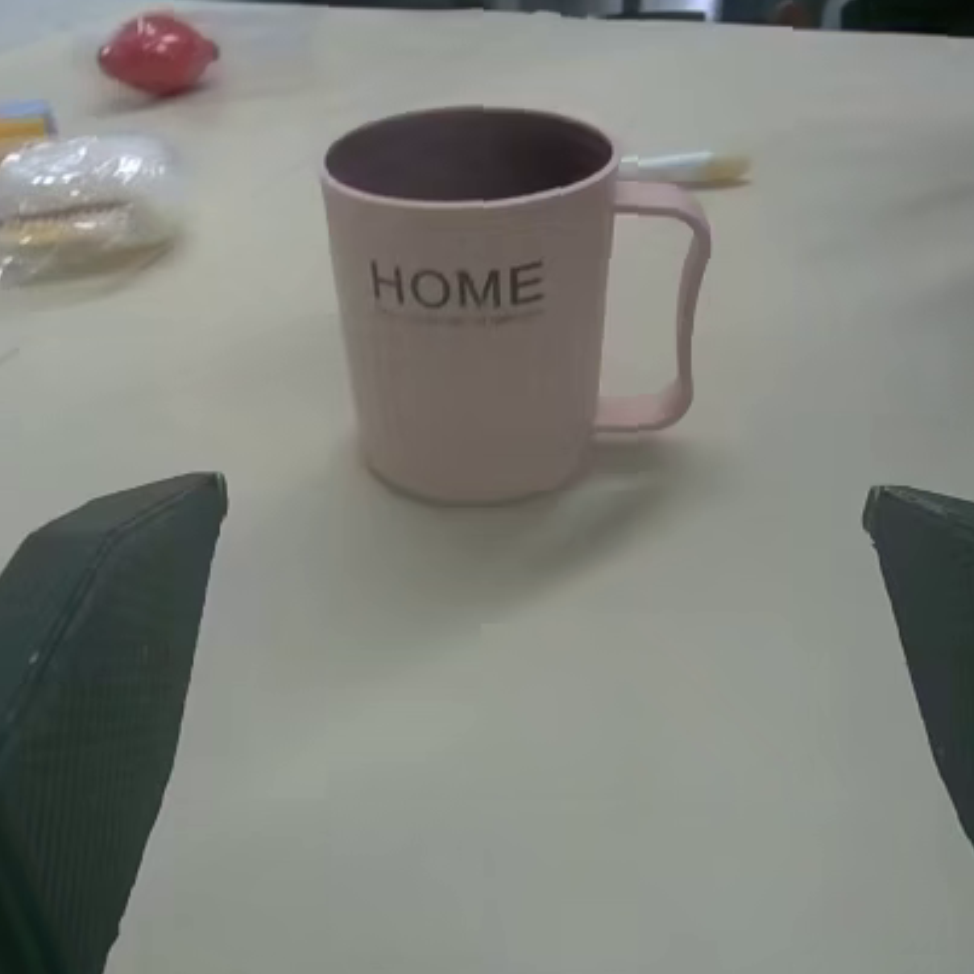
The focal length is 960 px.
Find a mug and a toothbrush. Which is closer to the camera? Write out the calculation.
Mug: pixel (470, 216), depth ≈ 22.2 cm
Toothbrush: pixel (13, 119), depth ≈ 54.0 cm
Compare the depths: 22.2 < 54.0
Answer: mug
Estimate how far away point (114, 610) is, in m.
0.072
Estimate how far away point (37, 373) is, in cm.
35.0
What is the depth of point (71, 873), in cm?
6.6
